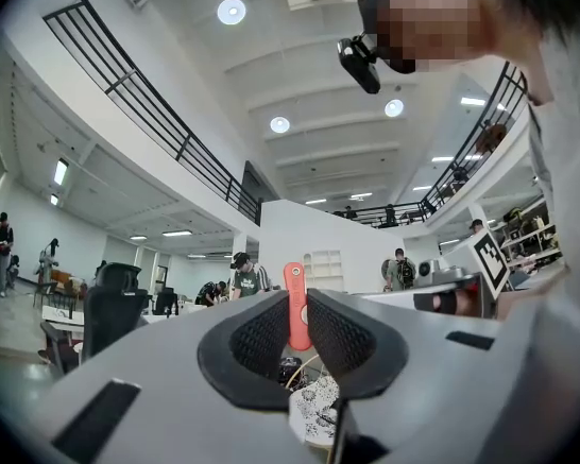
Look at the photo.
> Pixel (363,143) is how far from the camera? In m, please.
The camera is 4.649m from pixel (363,143).
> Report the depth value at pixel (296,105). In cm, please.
Looks like 365.8cm.
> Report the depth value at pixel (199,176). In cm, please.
Close to 278.9cm.
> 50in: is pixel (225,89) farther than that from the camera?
yes
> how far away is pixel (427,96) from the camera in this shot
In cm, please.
Depth: 256.0cm.
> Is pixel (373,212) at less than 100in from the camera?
no
